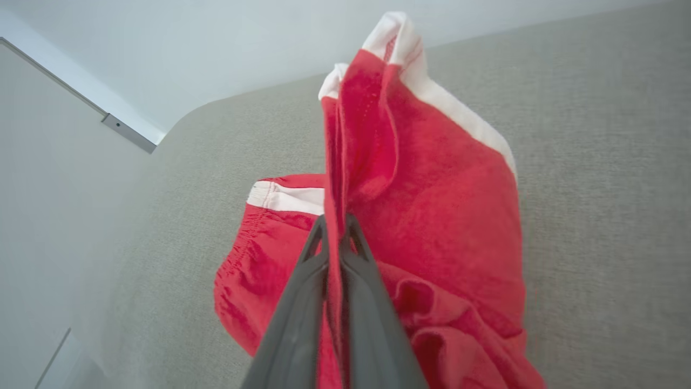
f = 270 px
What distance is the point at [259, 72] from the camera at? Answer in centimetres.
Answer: ~63.5cm.
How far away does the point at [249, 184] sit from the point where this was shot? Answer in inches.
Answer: ~13.0in.
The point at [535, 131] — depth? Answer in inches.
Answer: ~7.8in.
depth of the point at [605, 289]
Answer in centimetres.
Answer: ~13.6cm.
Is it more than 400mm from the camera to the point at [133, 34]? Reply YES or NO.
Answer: YES.
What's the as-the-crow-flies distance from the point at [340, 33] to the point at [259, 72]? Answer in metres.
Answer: ~0.245m.
